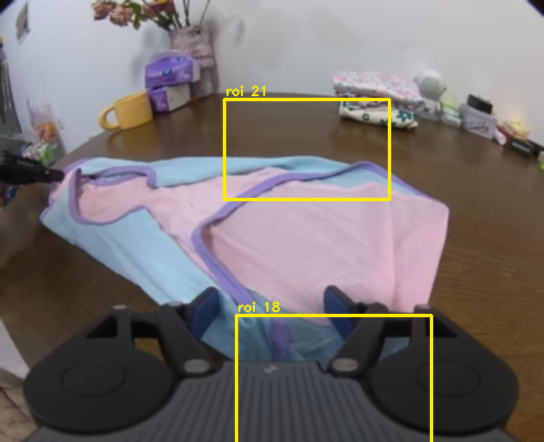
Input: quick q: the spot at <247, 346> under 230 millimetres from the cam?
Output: yes
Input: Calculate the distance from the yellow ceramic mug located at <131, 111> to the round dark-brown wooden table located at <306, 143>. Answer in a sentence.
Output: Measured in 3D, the distance from the yellow ceramic mug located at <131, 111> to the round dark-brown wooden table located at <306, 143> is 446 millimetres.
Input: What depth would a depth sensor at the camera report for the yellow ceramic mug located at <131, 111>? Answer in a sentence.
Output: From the viewpoint of this photo, the yellow ceramic mug located at <131, 111> is 499 millimetres away.
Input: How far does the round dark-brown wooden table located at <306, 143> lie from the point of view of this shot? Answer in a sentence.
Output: From the look of it, the round dark-brown wooden table located at <306, 143> is 364 millimetres from the camera.
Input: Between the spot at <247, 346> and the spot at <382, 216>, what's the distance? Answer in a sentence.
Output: In the real scene, the spot at <247, 346> and the spot at <382, 216> are separated by 167 millimetres, point to point.
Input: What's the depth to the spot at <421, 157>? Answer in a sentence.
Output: Along the camera's viewing axis, the spot at <421, 157> is 331 millimetres out.
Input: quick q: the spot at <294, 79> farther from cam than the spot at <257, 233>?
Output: yes
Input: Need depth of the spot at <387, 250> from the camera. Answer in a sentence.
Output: The range from the camera to the spot at <387, 250> is 189 millimetres.
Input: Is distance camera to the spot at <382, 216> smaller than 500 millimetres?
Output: yes
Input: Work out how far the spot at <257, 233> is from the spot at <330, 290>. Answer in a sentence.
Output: Measured point to point, the spot at <257, 233> and the spot at <330, 290> are 106 millimetres apart.
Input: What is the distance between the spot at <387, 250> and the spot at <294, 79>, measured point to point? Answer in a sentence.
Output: In the real scene, the spot at <387, 250> and the spot at <294, 79> are separated by 649 millimetres, point to point.
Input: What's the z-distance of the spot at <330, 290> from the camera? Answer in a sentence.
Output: The range from the camera to the spot at <330, 290> is 124 millimetres.
